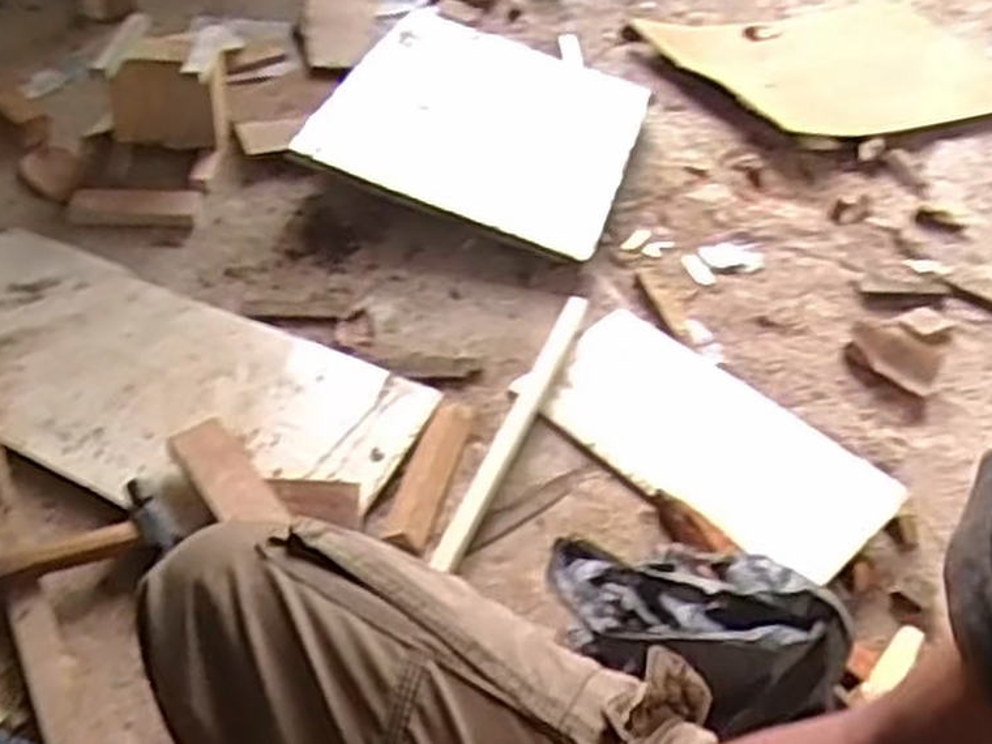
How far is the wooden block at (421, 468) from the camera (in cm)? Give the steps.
Opposite edges: (465, 403), (396, 544)
Actual size ≈ 14.6 cm
Size in pixels = sqrt((465 - 396)^2 + (544 - 403)^2) = 157 px
Focal length ≈ 1040 px
Distance = focal length * actual size / size in pixels = 1040 * 14.6 / 157 = 96.7 cm
